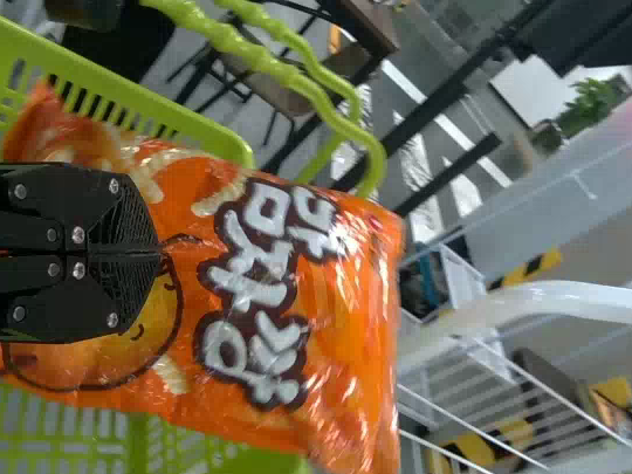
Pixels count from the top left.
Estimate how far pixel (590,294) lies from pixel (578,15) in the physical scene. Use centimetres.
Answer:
~165.3 centimetres.
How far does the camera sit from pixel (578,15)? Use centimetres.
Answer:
~154.1 centimetres.
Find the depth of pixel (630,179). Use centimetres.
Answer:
~171.9 centimetres.
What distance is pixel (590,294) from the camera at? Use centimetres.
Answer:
~26.2 centimetres.
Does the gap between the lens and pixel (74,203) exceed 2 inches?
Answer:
Yes.
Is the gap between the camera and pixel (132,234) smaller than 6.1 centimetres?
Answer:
No.
